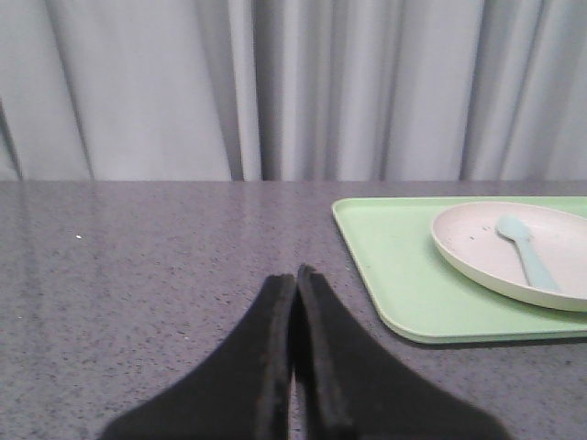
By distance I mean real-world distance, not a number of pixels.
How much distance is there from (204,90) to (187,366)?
1.326 feet

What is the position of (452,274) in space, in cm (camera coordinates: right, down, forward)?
(15.2, 7.2, 43.3)

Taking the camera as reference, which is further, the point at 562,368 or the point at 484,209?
the point at 484,209

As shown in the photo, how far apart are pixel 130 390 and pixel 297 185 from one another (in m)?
0.411

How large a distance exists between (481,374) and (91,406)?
258 millimetres

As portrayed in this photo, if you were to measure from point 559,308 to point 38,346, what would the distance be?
0.401m

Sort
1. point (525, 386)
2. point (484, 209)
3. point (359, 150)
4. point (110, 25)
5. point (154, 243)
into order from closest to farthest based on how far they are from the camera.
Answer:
1. point (525, 386)
2. point (154, 243)
3. point (484, 209)
4. point (110, 25)
5. point (359, 150)

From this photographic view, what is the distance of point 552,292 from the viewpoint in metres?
0.354

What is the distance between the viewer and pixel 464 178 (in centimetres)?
72.6

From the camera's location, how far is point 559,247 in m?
0.479

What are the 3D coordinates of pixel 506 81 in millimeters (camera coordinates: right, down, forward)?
(306, -171, 653)

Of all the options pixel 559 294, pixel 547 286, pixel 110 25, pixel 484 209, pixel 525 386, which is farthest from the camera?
pixel 110 25

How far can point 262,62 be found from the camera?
2.072 ft

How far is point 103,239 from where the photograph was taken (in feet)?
1.586

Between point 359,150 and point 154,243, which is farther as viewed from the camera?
point 359,150

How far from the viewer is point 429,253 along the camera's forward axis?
47.1 cm

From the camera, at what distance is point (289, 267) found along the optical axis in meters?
0.441

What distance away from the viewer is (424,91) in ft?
2.162

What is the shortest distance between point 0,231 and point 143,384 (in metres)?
0.310

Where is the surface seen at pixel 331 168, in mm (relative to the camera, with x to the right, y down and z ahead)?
(59, -49, 705)

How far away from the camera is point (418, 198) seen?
23.13 inches

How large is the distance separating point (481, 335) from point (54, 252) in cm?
40.1

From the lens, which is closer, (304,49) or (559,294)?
(559,294)
